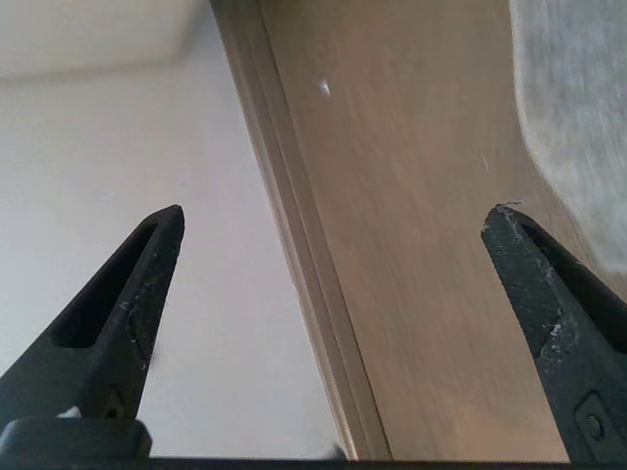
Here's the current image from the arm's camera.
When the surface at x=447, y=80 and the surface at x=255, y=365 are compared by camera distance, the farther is the surface at x=255, y=365.
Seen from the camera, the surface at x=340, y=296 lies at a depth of 679 mm.
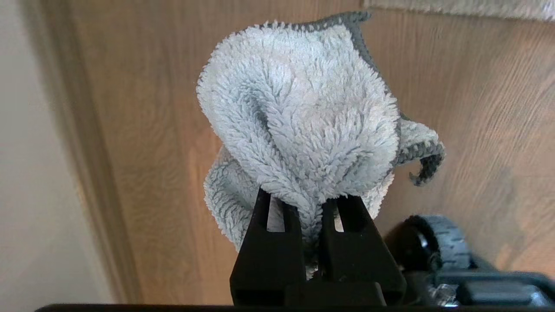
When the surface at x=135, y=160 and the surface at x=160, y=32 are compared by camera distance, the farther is the surface at x=135, y=160.
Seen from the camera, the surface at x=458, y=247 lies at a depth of 483 mm.
